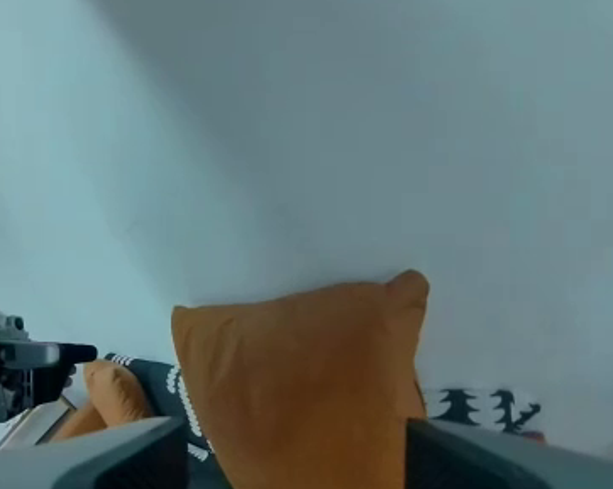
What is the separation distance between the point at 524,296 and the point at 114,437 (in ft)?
0.976

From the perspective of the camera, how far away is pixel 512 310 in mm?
204

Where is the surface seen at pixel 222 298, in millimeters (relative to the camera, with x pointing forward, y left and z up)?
(355, 123, -77)

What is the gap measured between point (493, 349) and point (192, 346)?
393mm

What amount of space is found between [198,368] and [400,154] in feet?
1.155

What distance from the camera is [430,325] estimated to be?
24.7 centimetres

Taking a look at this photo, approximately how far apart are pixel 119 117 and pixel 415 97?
13.88 inches

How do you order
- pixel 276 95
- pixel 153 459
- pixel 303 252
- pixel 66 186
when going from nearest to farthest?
pixel 153 459
pixel 276 95
pixel 303 252
pixel 66 186

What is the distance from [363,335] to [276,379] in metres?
0.101

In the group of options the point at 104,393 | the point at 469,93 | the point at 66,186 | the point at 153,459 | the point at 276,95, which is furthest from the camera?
the point at 104,393

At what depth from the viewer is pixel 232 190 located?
0.899 ft

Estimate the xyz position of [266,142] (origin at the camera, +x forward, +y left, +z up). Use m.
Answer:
(0.236, 0.036, 0.096)

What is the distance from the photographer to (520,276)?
0.624ft

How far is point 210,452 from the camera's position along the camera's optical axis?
0.587 meters

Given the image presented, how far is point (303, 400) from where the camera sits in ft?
0.681

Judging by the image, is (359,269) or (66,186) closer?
(359,269)

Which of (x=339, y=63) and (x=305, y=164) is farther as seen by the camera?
(x=305, y=164)

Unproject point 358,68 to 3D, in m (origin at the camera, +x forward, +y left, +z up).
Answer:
(0.182, -0.039, 0.135)

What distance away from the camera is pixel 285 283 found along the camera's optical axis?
0.982 ft

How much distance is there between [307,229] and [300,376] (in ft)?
0.472

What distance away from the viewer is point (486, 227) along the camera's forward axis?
0.190 metres

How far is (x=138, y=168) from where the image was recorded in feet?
1.046
